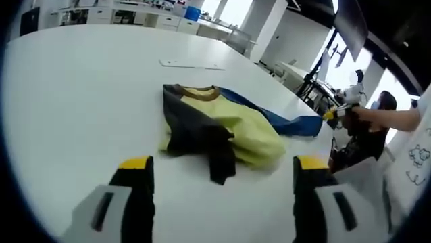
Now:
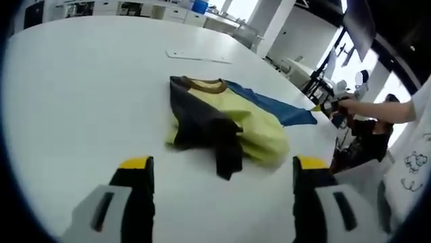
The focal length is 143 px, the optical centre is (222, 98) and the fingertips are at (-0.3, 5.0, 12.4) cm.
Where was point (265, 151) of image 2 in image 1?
[257, 155]
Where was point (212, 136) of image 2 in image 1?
[205, 142]
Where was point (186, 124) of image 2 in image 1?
[179, 131]
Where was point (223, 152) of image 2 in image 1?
[217, 158]
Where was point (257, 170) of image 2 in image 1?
[250, 175]
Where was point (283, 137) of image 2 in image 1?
[276, 140]
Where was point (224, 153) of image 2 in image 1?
[217, 158]
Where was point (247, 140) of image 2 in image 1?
[238, 145]
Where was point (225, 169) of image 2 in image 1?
[219, 175]
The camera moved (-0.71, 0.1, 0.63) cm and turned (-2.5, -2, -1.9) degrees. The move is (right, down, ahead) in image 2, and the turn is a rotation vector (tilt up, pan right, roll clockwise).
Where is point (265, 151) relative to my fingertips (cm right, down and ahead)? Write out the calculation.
Match in image 1: (257, 155)
Lens distortion: small
Without the rotation = (257, 155) rotated by (2.5, 2, 1.9) degrees = (260, 150)
Shift in x = 260 − 265 = -5 px, too small to triangulate
Estimated depth ≈ 23.7 cm
Right of the camera ≈ 7.8 cm
Down from the camera ≈ 9.5 cm
From the fingertips = (right, down, depth) − fingertips = (7.8, 9.5, 23.7) − (-0.3, 5.0, 12.4) = (8.1, 4.5, 11.3) cm
Between the fingers? no
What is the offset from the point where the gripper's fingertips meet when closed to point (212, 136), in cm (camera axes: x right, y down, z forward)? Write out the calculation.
Match in image 1: (205, 142)
Lens distortion: small
Without the rotation = (205, 142) rotated by (2.5, 2, 1.9) degrees = (209, 135)
Shift in x = 209 − 212 = -3 px, too small to triangulate
Estimated depth ≈ 22.2 cm
Right of the camera = (x − centre x) × depth ÷ focal length = (212 − 222) × 22.2 ÷ 143 = -1.6 cm
Down from the camera = (y − centre y) × depth ÷ focal length = (136 − 98) × 22.2 ÷ 143 = 5.9 cm
From the fingertips = (right, down, depth) − fingertips = (-1.6, 5.9, 22.2) − (-0.3, 5.0, 12.4) = (-1.3, 0.9, 9.8) cm
Between the fingers? no
